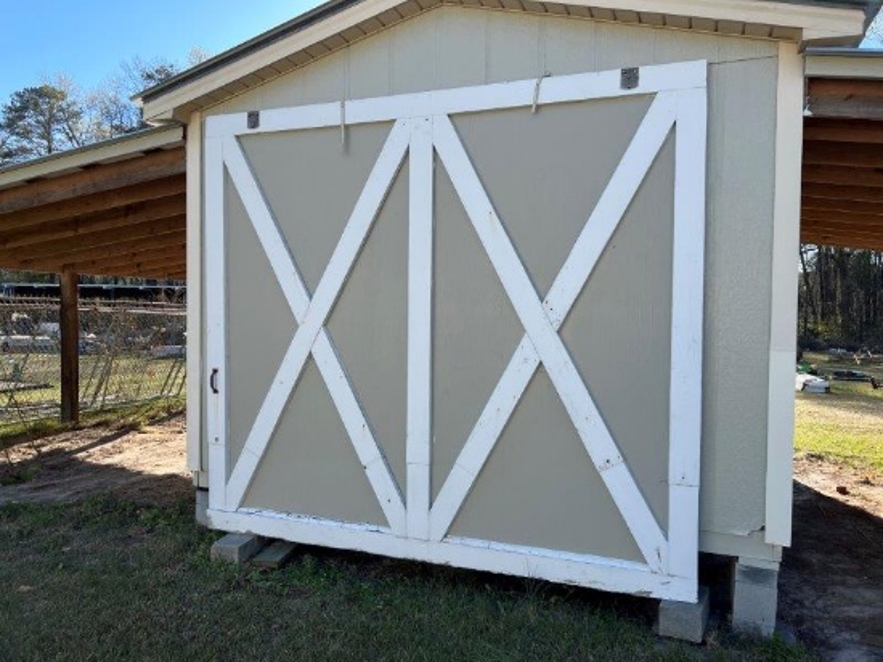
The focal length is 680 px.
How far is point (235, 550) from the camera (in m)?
3.986
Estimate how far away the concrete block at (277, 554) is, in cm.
401.6
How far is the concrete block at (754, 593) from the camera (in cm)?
313.5
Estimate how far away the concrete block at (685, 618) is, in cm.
311.1
